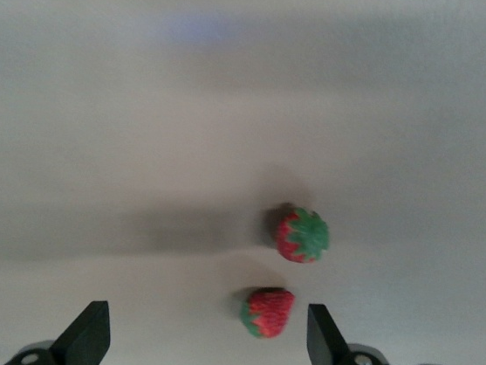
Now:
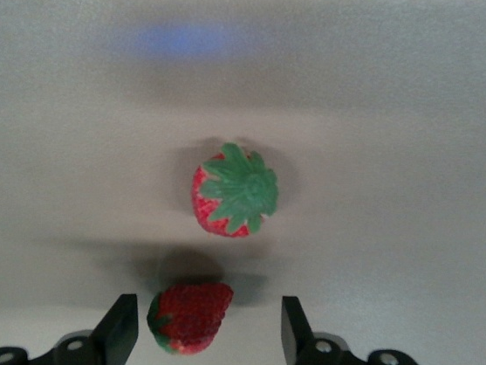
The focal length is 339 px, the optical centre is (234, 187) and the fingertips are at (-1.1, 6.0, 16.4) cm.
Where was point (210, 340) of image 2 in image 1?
[282, 328]
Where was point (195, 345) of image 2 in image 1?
[274, 332]
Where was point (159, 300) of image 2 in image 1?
[249, 303]
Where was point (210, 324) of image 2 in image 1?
[286, 318]
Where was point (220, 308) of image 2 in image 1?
[290, 308]
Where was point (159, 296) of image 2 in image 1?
[249, 301]
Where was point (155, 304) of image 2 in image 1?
[247, 307]
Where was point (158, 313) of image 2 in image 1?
[251, 311]
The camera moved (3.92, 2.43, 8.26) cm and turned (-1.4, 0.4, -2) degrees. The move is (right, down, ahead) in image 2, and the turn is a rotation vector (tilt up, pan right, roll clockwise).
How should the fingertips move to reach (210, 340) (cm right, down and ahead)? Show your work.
Same point in image 1: (282, 328)
Lens distortion: small
Corrected for the turn = (282, 328) rotated by (1.4, -0.4, 2) degrees = (274, 320)
Parallax in x = 274 - 210 = 64 px
Pixels from centre = 274 - 234 = 40 px
Depth = (focal length * move right - pixels from centre * move ahead) / parallax = (339 * 3.92 - 40 * 8.26) / 64 = (1328.88 - 330.4) / 64 = 998.48 / 64 = 15.6 cm
Right of the camera = (x - centre x) * depth / focal length = (210 - 234) * 15.6 / 339 = -1.1 cm
Down from the camera = (y - centre y) * depth / focal length = (340 - 187) * 15.6 / 339 = 7.0 cm
From the fingertips = (right, down, depth) - fingertips = (-1.1, 7.0, 15.6) - (-1.1, 6.0, 16.4) = (0.0, 1.0, -0.8) cm
If I closed now, would that point be between the fingertips? maybe
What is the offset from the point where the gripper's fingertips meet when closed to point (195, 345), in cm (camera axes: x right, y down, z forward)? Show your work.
Same point in image 1: (274, 332)
Lens distortion: small
Corrected for the turn = (274, 332) rotated by (1.4, -0.4, 2) degrees = (266, 323)
Parallax in x = 266 - 195 = 71 px
Pixels from centre = 266 - 234 = 32 px
Depth = (focal length * move right - pixels from centre * move ahead) / parallax = (339 * 3.92 - 32 * 8.26) / 71 = (1328.88 - 264.32) / 71 = 1064.56 / 71 = 15.0 cm
Right of the camera = (x - centre x) * depth / focal length = (195 - 234) * 15.0 / 339 = -1.7 cm
Down from the camera = (y - centre y) * depth / focal length = (345 - 187) * 15.0 / 339 = 7.0 cm
From the fingertips = (right, down, depth) - fingertips = (-1.7, 7.0, 15.0) - (-1.1, 6.0, 16.4) = (-0.6, 1.0, -1.4) cm
If I closed now, would that point be between the fingertips? yes
